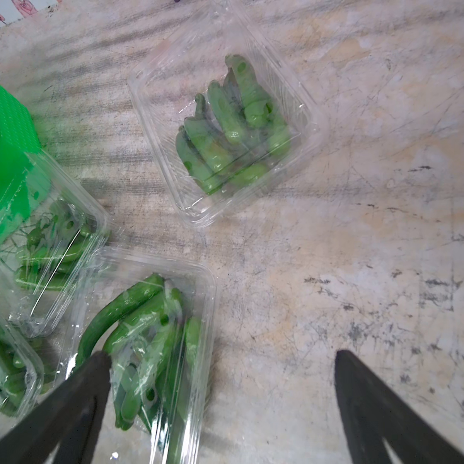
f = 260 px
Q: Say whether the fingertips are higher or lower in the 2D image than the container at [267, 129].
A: lower
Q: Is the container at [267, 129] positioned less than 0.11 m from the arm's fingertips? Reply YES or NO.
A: NO
